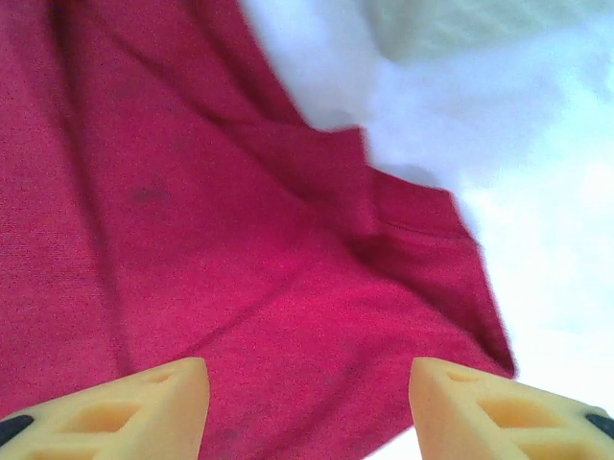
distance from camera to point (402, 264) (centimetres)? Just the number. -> 16.4
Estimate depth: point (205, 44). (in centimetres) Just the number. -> 16.0
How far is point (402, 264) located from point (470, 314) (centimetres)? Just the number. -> 3.8
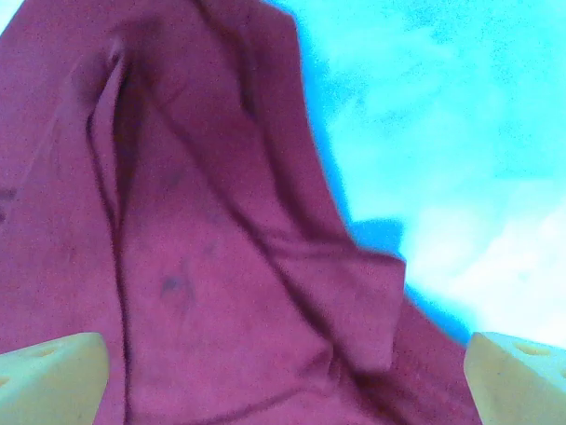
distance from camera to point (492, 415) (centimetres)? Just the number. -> 8.3
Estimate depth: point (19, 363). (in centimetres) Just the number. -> 7.3
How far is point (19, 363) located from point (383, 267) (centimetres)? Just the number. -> 11.3
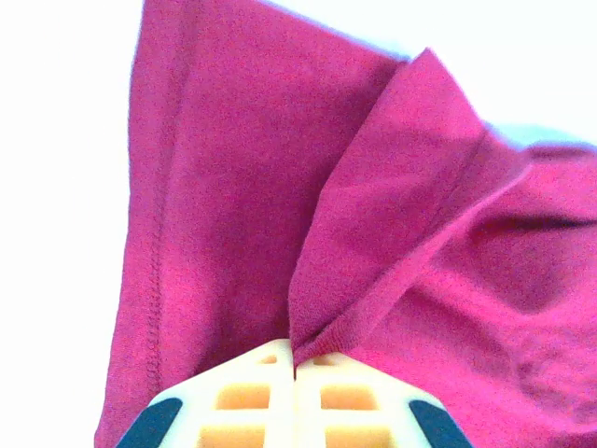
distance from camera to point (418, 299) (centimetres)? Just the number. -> 16.2
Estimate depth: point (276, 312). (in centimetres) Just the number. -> 15.7
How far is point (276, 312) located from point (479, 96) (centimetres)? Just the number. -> 15.5
